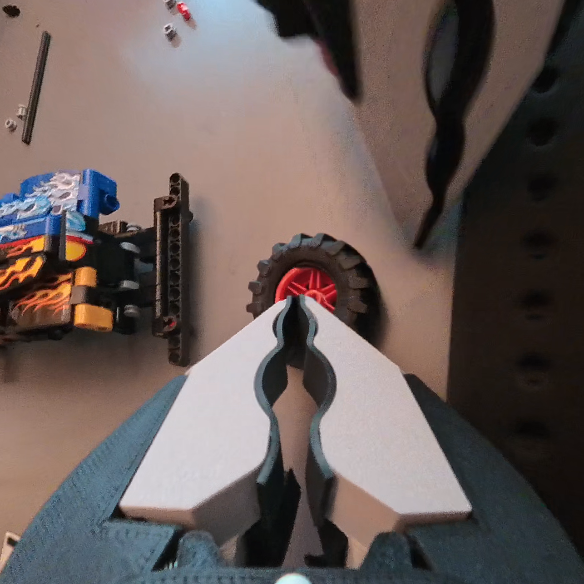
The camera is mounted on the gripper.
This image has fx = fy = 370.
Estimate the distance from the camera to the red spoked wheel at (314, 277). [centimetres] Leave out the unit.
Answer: 15.5
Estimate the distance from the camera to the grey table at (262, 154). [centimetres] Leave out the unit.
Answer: 21.1
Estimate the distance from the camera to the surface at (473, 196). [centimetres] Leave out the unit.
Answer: 14.7
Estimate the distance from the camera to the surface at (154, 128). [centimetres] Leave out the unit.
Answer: 24.7
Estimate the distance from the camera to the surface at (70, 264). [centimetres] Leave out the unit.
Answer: 15.8
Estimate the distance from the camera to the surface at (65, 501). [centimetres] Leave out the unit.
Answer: 6.1
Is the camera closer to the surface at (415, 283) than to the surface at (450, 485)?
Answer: no
